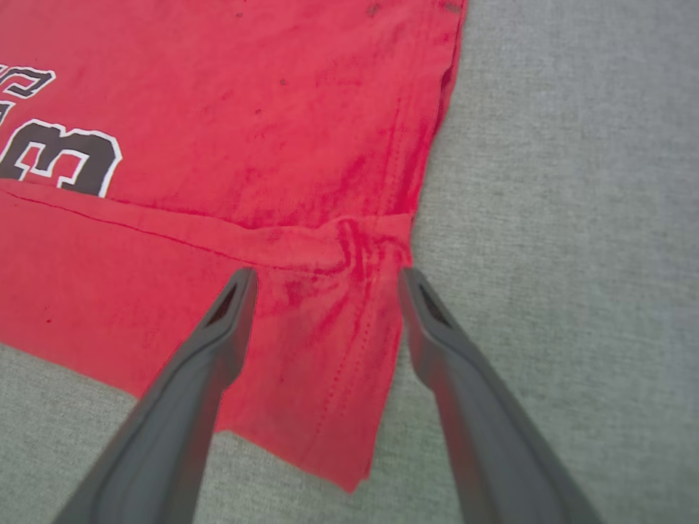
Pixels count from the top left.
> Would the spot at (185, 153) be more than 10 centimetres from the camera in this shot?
yes
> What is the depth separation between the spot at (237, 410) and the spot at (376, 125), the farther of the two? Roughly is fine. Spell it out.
three centimetres
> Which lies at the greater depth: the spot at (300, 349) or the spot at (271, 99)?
the spot at (271, 99)
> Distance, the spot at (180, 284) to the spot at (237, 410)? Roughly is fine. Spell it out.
five centimetres
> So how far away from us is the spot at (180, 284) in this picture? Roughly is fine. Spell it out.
fourteen centimetres
